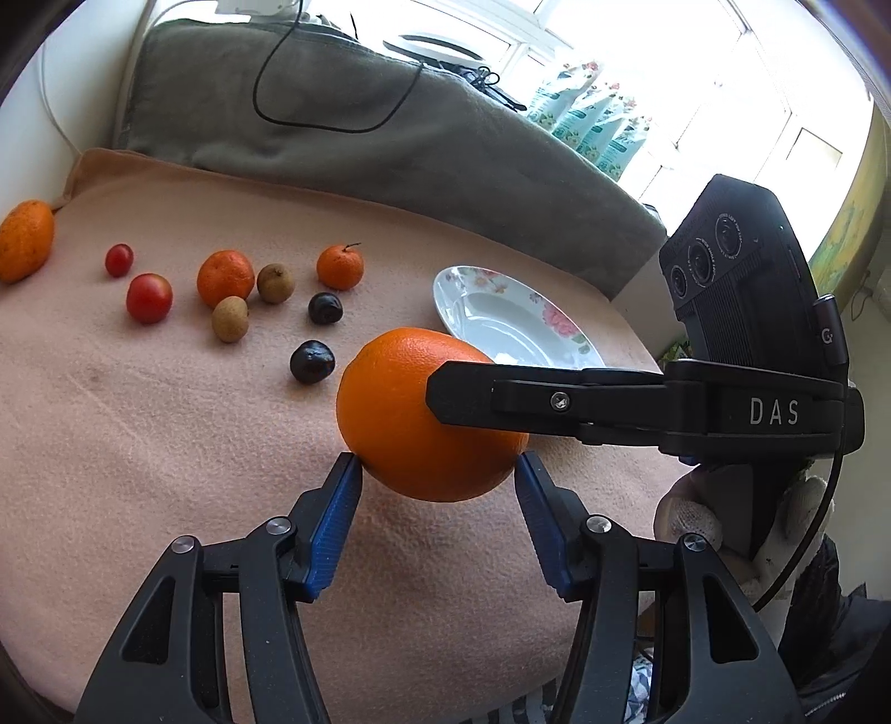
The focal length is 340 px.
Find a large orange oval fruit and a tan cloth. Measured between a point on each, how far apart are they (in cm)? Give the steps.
Large orange oval fruit: at (422, 458), depth ~ 10.8 cm
Tan cloth: at (431, 609), depth ~ 12.4 cm
Gap in the image plane ~ 7.7 cm
Depth gap = 12.4 - 10.8 = 1.6 cm
Distance = sqrt(gap in the image plane**2 + depth gap**2) = sqrt(7.7**2 + 1.6**2) = 7.9 cm
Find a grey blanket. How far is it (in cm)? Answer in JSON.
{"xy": [459, 159], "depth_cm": 33.8}
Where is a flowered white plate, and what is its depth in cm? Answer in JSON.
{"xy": [490, 310], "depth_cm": 31.8}
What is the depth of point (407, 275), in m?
0.311
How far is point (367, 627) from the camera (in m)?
0.108
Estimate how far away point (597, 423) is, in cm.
7.5
